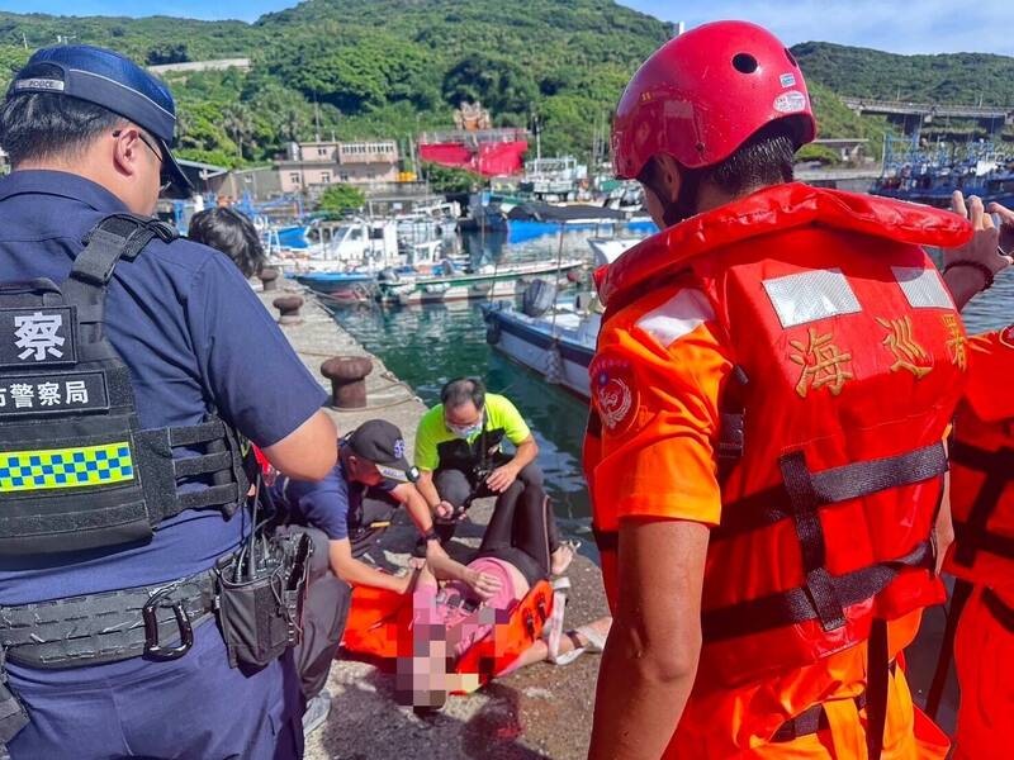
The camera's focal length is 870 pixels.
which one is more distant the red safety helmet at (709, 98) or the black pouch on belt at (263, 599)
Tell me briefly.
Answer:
My answer is the black pouch on belt.
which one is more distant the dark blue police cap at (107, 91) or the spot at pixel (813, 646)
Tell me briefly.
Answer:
My answer is the dark blue police cap at (107, 91).
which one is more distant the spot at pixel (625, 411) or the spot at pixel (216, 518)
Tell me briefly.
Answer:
My answer is the spot at pixel (216, 518).
